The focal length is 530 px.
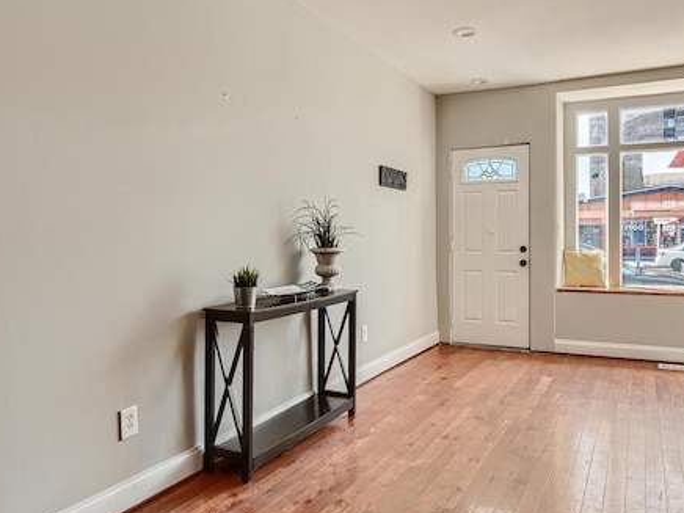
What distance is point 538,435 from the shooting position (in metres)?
2.99

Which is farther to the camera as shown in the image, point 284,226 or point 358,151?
point 358,151

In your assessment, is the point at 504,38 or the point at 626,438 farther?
the point at 504,38

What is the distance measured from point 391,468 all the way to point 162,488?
105 cm

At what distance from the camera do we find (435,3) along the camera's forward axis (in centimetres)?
324

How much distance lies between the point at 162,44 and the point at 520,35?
2.50m

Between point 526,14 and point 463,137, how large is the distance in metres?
1.98

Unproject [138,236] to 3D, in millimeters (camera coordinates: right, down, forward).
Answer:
(-863, -93, 2427)

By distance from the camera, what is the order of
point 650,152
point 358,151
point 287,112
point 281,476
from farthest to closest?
1. point 650,152
2. point 358,151
3. point 287,112
4. point 281,476

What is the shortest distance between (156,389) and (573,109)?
454cm

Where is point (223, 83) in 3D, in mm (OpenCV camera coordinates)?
(-605, -900, 2829)

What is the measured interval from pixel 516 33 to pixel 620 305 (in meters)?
2.63

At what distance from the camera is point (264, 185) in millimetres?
3134

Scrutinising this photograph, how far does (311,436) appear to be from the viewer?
3.17 meters

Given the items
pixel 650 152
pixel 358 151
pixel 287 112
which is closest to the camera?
pixel 287 112

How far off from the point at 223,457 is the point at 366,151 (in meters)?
2.41

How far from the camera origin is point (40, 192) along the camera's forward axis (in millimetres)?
2077

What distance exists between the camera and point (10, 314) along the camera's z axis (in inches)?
79.3

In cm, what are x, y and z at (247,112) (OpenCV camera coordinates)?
(-51, -80, 299)

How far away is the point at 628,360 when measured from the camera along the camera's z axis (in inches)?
181

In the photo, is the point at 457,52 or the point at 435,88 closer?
the point at 457,52

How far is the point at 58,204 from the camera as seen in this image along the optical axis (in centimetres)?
214

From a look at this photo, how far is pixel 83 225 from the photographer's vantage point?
222 centimetres
